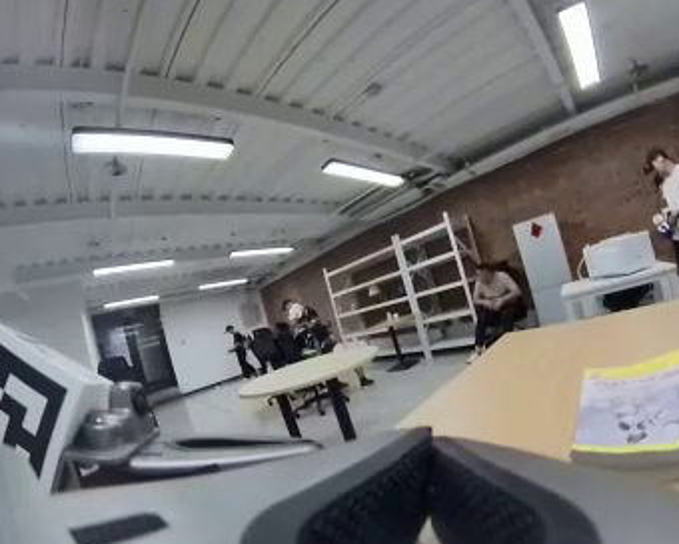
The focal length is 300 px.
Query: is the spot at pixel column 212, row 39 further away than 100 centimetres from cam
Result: yes
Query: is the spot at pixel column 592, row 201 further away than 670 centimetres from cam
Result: no
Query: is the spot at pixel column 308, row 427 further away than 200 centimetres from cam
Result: yes
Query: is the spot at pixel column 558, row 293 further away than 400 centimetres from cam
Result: no
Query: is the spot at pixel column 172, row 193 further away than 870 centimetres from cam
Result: no
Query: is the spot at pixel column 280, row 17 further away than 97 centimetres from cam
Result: yes
